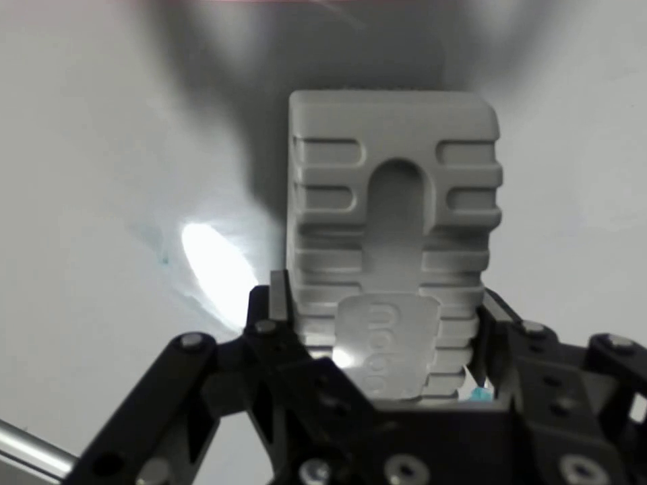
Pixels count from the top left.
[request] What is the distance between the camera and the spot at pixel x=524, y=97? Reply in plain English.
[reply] Roughly 18.3 centimetres from the viewpoint.
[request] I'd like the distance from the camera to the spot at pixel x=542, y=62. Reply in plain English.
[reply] Maybe 17.7 centimetres.
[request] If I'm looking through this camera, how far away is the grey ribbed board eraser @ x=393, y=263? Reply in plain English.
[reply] The grey ribbed board eraser @ x=393, y=263 sits about 13.5 centimetres away.
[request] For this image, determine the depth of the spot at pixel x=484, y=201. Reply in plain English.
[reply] That's 13.2 centimetres.
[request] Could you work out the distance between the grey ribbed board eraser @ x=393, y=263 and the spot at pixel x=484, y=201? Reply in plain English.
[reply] Straight line: 3.0 centimetres.
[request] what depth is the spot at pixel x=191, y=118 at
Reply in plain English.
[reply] 16.2 centimetres, roughly.
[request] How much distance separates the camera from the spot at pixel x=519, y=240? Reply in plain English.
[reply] 21.9 centimetres or so.
